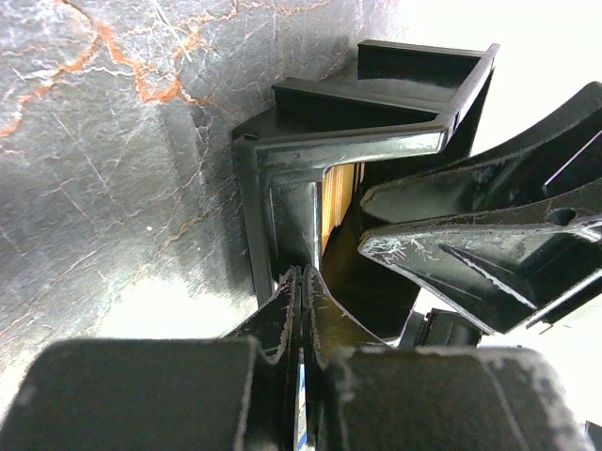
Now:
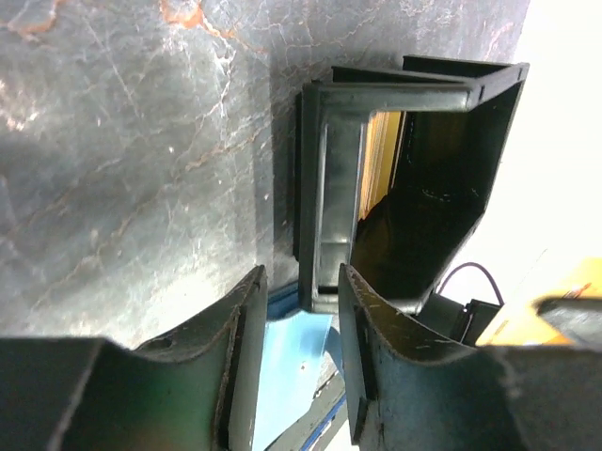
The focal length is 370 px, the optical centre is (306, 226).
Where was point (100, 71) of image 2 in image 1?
[72, 165]
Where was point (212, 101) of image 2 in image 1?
[190, 171]
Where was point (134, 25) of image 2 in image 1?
[109, 110]
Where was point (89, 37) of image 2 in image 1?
[60, 132]
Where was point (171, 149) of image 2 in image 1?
[149, 228]
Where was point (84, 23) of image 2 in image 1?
[53, 118]
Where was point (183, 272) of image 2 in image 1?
hidden
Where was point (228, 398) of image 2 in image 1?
on the gripper
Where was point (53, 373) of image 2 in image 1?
on the gripper
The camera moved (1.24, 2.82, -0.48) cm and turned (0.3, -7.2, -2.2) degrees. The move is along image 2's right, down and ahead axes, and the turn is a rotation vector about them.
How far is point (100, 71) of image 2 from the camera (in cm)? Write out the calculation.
In image 1: (72, 165)
Lens distortion: small
Corrected for the turn = (72, 165) rotated by (-0.3, 7.2, 2.2) degrees = (135, 163)
Shift in y = 163 − 71 = 92 px
Pixels from centre = 163 − 226 = -63 px
Depth = (focal length × move down − pixels from centre × move ahead) ÷ shift = (370 × 2.82 − (-63) × (-0.48)) ÷ 92 = (1043.4 − 30.24) ÷ 92 = 1013.16 ÷ 92 = 11.0 cm
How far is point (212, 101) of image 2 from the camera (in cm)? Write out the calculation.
In image 1: (190, 171)
Lens distortion: small
Corrected for the turn = (190, 171) rotated by (-0.3, 7.2, 2.2) degrees = (242, 171)
Shift in y = 171 − 101 = 70 px
Pixels from centre = 171 − 226 = -55 px
Depth = (focal length × move down − pixels from centre × move ahead) ÷ shift = (370 × 2.82 − (-55) × (-0.48)) ÷ 70 = (1043.4 − 26.4) ÷ 70 = 1017 ÷ 70 = 14.5 cm
